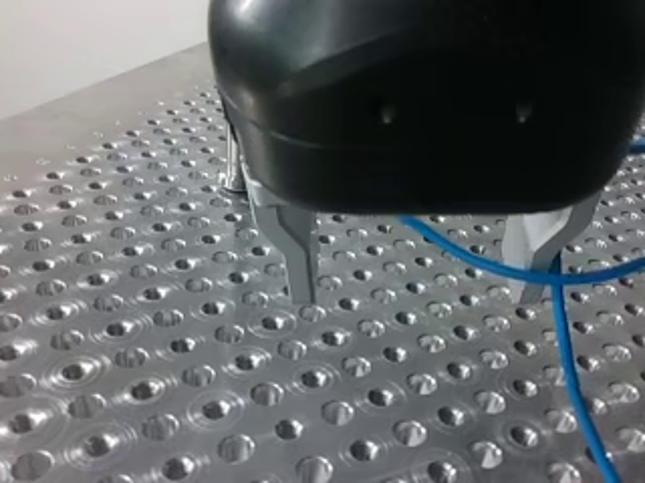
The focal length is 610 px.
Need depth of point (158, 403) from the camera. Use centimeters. 16.2 cm
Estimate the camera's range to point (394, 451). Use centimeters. 15.4 cm
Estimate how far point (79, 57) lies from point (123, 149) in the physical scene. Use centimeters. 118.9 cm
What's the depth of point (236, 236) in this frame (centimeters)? 24.2 cm
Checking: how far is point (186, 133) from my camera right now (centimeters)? 33.1 cm
